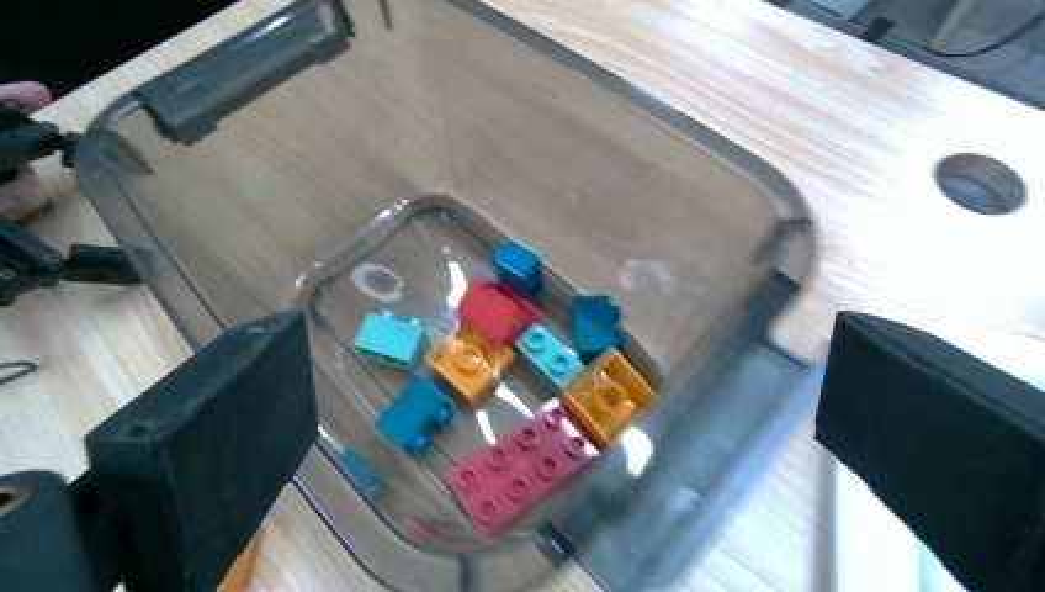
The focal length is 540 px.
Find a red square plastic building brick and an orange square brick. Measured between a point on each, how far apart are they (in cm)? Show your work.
Red square plastic building brick: at (508, 474), depth ≈ 23.7 cm
Orange square brick: at (607, 398), depth ≈ 24.7 cm
Difference across the image ≈ 5.5 cm
Depth difference = 24.7 - 23.7 = 1.0 cm
Distance = √(difference across the image² + depth difference²) = √(5.5² + 1.0²) = 5.6 cm
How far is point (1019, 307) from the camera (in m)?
0.278
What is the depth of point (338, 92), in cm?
26.9
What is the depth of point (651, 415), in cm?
13.3
